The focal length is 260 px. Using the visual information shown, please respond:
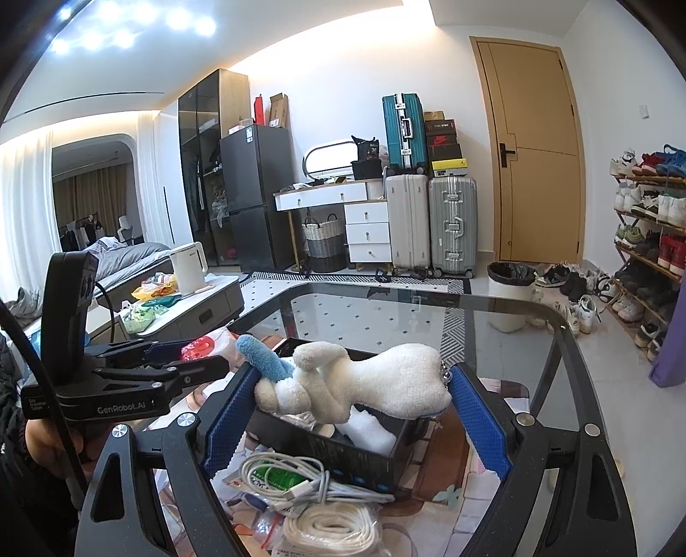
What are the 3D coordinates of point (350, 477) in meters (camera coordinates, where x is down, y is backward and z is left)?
(0.155, -0.188, 0.004)

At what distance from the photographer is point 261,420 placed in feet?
0.684

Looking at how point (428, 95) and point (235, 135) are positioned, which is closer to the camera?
point (428, 95)

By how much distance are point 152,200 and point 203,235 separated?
111.7cm

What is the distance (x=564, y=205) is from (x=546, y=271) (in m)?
0.728

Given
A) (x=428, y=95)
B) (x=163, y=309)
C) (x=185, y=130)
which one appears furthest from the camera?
(x=185, y=130)

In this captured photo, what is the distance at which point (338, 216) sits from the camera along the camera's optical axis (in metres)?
2.378

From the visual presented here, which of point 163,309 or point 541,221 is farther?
point 541,221

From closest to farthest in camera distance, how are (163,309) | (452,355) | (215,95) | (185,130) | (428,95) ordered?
1. (452,355)
2. (163,309)
3. (428,95)
4. (215,95)
5. (185,130)

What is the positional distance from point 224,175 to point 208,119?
0.773 m

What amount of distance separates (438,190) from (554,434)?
1.795 m

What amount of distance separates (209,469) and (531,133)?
8.185 feet

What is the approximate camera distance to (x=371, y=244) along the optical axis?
6.460ft

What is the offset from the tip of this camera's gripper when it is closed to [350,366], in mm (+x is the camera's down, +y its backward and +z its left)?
(-7, 20, 3)

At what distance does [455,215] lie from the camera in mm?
1626

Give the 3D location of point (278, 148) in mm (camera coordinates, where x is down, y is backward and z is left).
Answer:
(-1381, -2100, 725)

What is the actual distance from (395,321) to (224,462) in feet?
1.468

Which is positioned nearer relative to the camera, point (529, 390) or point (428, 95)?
point (529, 390)

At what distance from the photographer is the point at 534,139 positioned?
150.0 cm

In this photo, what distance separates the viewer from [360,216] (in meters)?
1.915

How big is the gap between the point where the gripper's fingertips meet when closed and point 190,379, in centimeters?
11.5

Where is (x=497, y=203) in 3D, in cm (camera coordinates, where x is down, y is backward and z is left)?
(-78.4, -187.7, -118.1)

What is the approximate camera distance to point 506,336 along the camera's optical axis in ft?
1.319

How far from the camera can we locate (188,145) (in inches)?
84.02

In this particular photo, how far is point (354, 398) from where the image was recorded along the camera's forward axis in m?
0.105

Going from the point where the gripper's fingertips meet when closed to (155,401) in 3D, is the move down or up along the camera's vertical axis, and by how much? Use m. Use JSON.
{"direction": "down", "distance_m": 0.023}

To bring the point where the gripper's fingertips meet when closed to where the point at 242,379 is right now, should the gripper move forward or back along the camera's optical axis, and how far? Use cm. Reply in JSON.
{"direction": "back", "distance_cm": 3.8}
